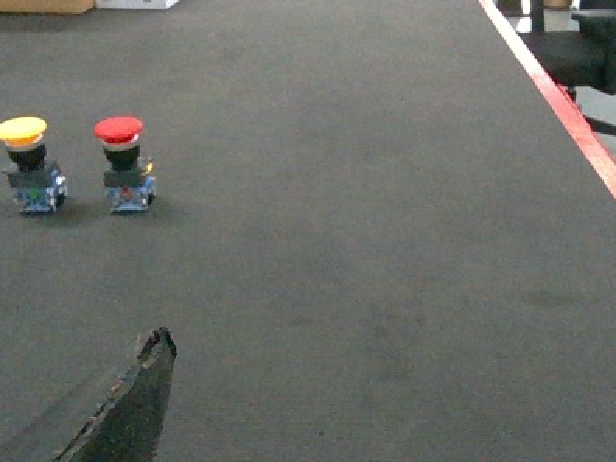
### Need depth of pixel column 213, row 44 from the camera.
100.2 cm

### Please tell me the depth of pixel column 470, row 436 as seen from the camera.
34.7 cm

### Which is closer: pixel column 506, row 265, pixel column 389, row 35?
pixel column 506, row 265

